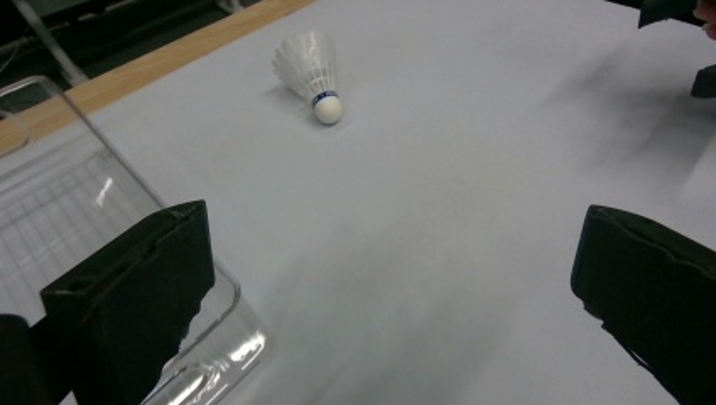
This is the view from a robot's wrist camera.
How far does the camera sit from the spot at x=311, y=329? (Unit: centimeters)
~22.8 centimeters
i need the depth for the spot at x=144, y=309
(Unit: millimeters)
~65 millimeters
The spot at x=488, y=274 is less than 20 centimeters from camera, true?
No
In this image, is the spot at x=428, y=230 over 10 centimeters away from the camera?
Yes
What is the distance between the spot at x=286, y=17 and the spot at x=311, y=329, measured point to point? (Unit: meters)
~0.387 meters
